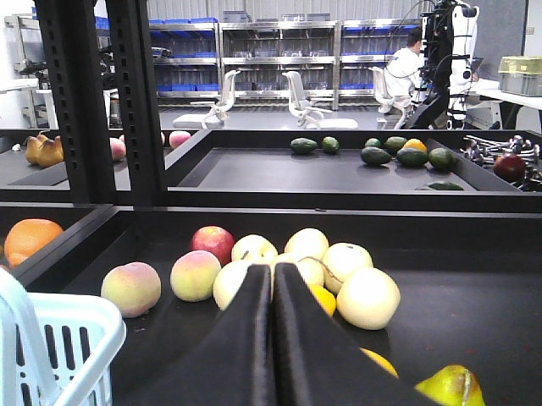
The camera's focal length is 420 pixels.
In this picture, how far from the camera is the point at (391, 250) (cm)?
~77.7 cm

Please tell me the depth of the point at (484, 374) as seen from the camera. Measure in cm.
~48.3 cm

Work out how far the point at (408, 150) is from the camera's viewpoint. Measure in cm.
~130.1 cm

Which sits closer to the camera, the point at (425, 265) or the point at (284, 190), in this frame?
the point at (425, 265)

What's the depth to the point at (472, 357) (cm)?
~50.8 cm

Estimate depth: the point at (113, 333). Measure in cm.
~32.3 cm

